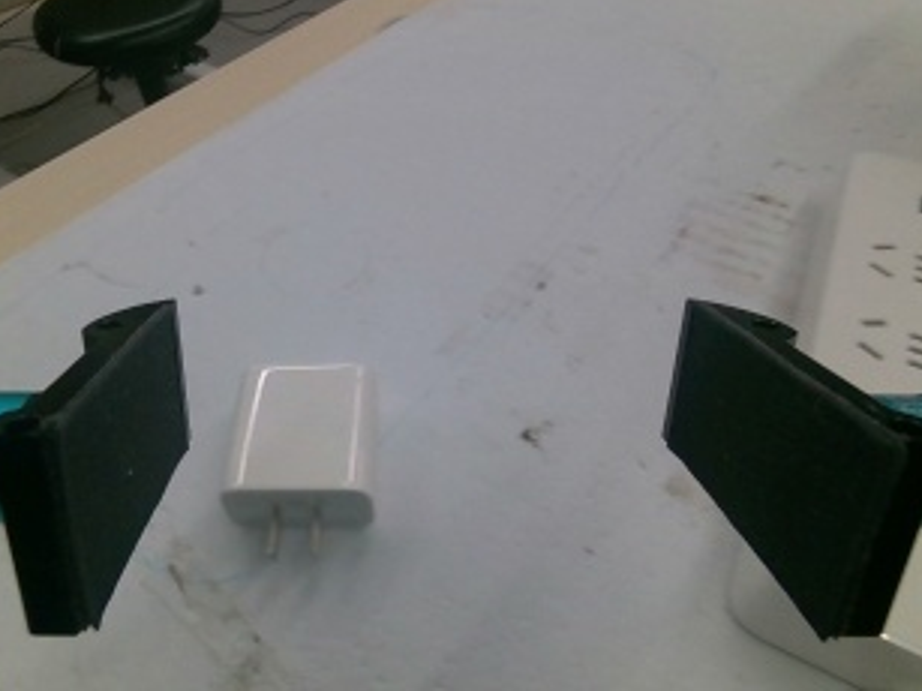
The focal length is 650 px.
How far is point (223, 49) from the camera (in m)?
1.94
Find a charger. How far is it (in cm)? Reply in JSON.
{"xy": [295, 485], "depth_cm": 19.3}
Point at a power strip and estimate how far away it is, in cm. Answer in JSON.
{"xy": [902, 322], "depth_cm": 21.7}
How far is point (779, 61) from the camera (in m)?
0.39
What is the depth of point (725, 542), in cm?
20.2
